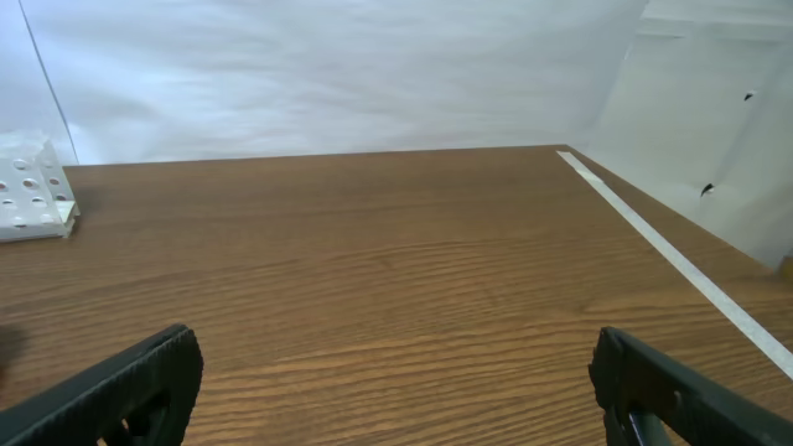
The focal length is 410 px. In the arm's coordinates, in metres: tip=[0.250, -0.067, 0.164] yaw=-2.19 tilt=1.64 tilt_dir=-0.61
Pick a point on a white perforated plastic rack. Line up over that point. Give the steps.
White perforated plastic rack: pixel (40, 211)
Where the gripper would land: below the picture
Gap right in the picture: about -0.347 m
Gap up in the picture: about 0.242 m
Picture right, in the arm's axes = (cos(yaw), sin(yaw)) = (cos(-2.19), sin(-2.19)) = (-0.580, -0.814)
Picture up, in the arm's axes = (-sin(yaw), cos(yaw)) = (0.814, -0.580)
Move = gap right * picture right + gap up * picture up = -0.347 * (-0.580, -0.814) + 0.242 * (0.814, -0.580) = (0.398, 0.142) m
Target = tip + move = (0.250, -0.067) + (0.398, 0.142) = (0.648, 0.075) m
Length of the move = sqrt(0.398^2 + 0.142^2) = 0.423 m
Lined up before the move (within 0.02 m)? 0.423 >= 0.02, so no
